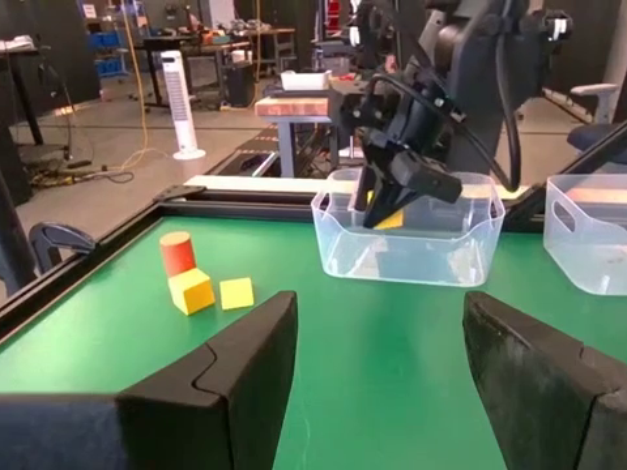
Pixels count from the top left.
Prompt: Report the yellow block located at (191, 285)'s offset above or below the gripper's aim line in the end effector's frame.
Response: 12.3 cm down

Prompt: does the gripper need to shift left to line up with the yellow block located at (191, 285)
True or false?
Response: True

